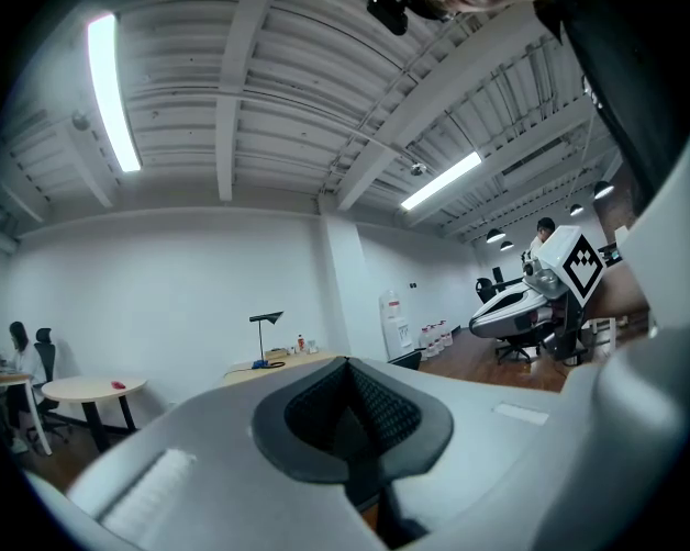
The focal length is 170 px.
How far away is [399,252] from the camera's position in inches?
130.51

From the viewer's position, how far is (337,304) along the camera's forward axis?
7.049 ft

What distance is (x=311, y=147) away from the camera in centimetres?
166.3

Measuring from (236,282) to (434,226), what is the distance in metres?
5.173

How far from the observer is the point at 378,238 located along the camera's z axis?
310.3cm

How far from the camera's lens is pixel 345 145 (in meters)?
1.718

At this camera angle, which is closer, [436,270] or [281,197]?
[281,197]

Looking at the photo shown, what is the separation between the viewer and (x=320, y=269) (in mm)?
2335

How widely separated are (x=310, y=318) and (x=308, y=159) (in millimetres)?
2085

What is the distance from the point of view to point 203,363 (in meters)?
1.297

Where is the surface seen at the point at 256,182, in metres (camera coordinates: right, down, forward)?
(-1.242, -1.309, 1.965)

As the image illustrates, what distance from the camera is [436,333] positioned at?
113.81 inches

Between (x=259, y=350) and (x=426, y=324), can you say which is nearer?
(x=259, y=350)

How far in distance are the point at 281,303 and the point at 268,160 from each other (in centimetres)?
180.7

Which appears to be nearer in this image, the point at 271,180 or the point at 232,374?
the point at 232,374

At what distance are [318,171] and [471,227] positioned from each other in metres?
5.779

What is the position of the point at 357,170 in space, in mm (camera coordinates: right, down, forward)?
(167, -1387, 1947)

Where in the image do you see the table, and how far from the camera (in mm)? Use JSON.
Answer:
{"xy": [286, 362], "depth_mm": 1379}
